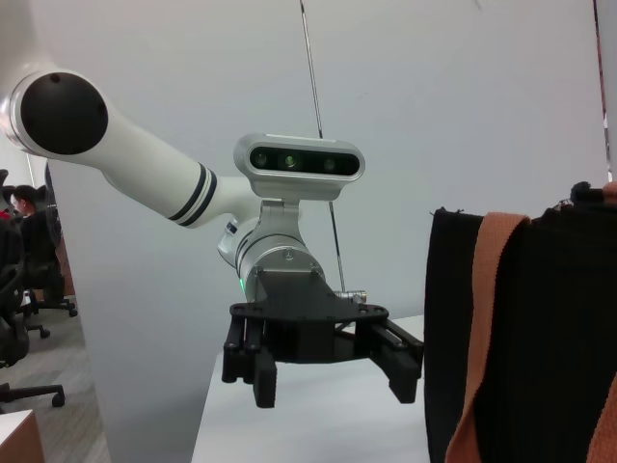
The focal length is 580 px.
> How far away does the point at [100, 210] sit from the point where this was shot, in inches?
Approximately 33.2in.
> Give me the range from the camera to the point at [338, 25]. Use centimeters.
Roughly 81.5cm from the viewpoint.
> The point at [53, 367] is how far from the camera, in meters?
The point at [53, 367] sits about 2.691m away.
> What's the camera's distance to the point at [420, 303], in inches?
The depth is 34.6in.
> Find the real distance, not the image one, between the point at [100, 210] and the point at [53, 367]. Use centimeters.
Around 214.7cm.
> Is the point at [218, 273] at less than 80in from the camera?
yes
